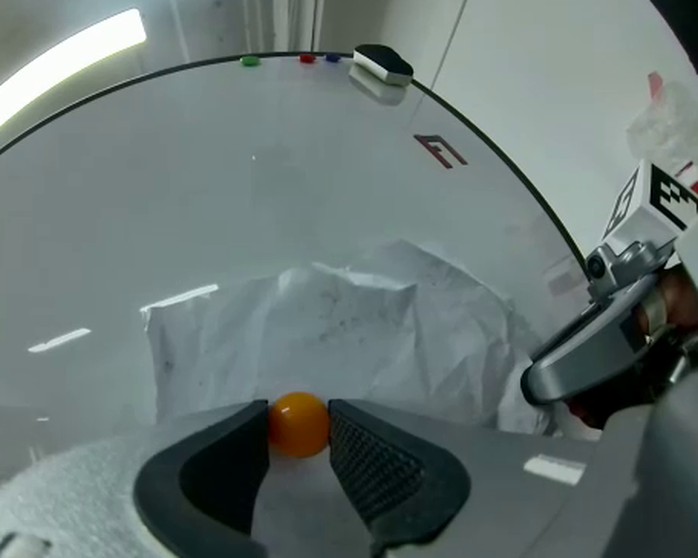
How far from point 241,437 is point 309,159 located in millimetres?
202

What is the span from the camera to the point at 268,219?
0.486ft

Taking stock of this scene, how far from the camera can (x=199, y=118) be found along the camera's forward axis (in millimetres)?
185

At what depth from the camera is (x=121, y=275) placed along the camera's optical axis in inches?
3.99

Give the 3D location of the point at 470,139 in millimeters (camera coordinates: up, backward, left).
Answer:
(200, -304, -183)

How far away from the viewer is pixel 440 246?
18.0cm

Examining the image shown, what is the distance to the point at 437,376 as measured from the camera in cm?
12.5

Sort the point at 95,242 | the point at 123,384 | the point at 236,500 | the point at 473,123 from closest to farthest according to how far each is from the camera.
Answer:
the point at 236,500, the point at 123,384, the point at 95,242, the point at 473,123

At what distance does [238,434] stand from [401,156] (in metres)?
0.258

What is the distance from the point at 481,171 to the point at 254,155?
0.849 ft

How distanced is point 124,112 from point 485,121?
575 millimetres

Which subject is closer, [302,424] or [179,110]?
[302,424]

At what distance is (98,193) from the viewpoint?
0.118 m

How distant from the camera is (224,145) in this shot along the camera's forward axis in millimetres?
172

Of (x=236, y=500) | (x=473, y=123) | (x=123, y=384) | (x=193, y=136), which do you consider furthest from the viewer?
(x=473, y=123)

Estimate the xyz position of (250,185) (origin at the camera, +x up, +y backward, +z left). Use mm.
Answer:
(72, -157, 72)

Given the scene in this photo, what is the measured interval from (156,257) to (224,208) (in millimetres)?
57

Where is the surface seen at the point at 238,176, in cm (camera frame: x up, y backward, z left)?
(8.2, -15.9, 8.4)

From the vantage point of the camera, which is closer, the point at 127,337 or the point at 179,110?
the point at 127,337

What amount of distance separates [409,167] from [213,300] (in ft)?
0.692

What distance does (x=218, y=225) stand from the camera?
13.5 cm

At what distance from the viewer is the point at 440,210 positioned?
0.201m

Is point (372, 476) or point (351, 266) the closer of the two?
point (372, 476)
